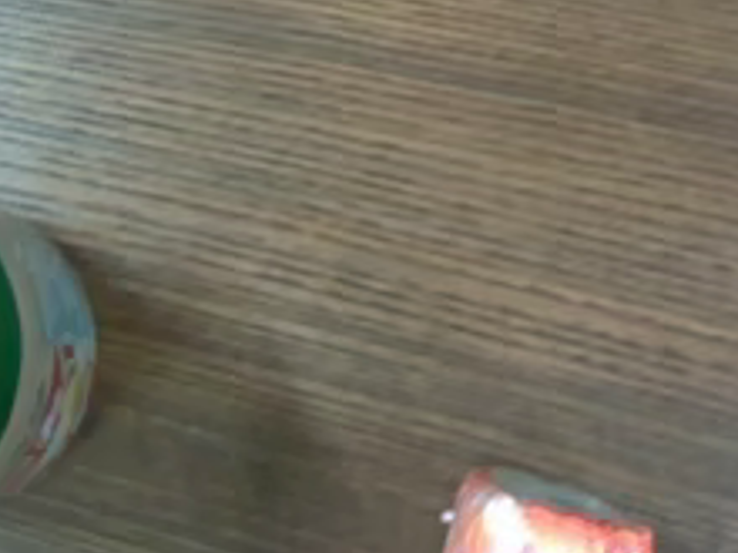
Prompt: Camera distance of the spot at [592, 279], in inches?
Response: 9.4 inches or so.

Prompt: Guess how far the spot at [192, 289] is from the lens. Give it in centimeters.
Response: I'd estimate 23.6 centimeters.

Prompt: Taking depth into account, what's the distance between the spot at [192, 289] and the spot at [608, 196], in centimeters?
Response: I get 8.8 centimeters.

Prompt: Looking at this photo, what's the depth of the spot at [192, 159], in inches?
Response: Approximately 9.4 inches.

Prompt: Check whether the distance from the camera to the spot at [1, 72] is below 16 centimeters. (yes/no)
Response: No.

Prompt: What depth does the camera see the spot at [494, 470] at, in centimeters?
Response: Estimated at 21.3 centimeters.

